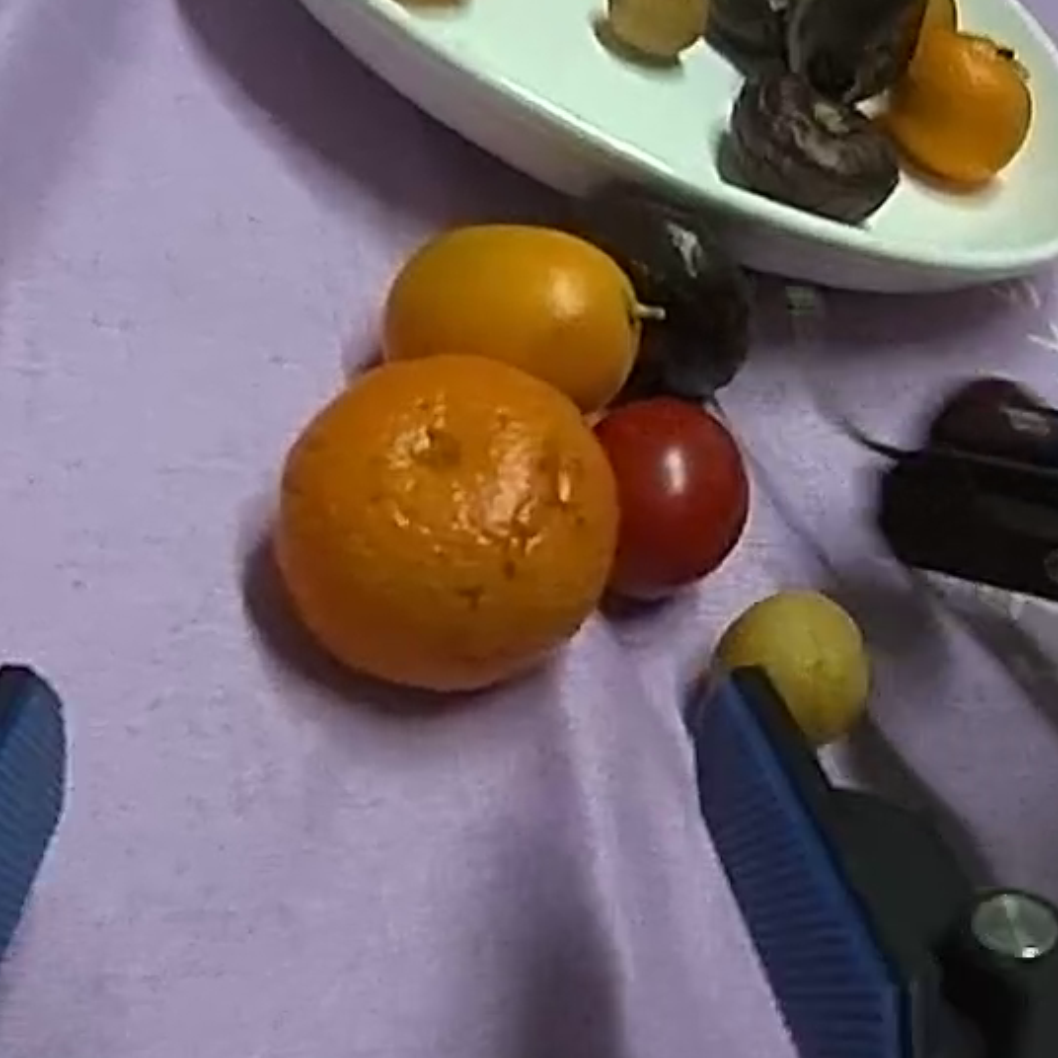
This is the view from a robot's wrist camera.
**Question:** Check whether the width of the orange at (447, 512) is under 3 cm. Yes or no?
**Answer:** No

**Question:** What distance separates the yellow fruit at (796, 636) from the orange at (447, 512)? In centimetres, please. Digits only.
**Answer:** 5.8

